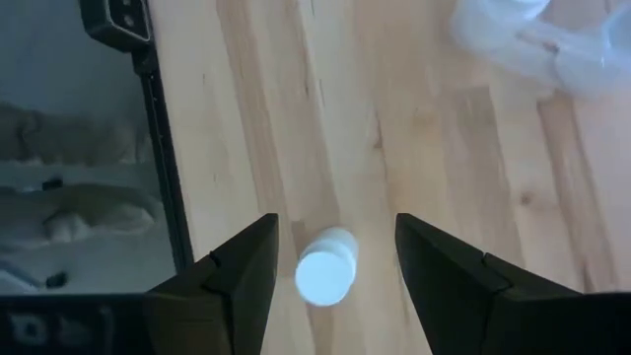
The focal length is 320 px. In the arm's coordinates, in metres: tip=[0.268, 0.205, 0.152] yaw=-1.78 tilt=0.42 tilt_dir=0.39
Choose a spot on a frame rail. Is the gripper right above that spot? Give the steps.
Frame rail: pixel (162, 169)
Going straight down, the gripper lands at: (373, 197)
Error right in the image ≈ -0.194 m
Error up in the image ≈ 0.023 m
Image right, in the arm's axes = (cos(yaw), sin(yaw)) = (cos(-1.78), sin(-1.78)) = (-0.208, -0.978)
Image up, in the arm's axes = (-sin(yaw), cos(yaw)) = (0.978, -0.208)
Move = error right × image right + error up × image up = -0.194 × (-0.208, -0.978) + 0.023 × (0.978, -0.208) = (0.063, 0.185) m
New position = tip + move = (0.268, 0.205) + (0.063, 0.185) = (0.331, 0.390) m
Length of the move = √(0.063² + 0.185²) = 0.195 m
Lined up (within 0.02 m)? 0.195 ≥ 0.02, so no
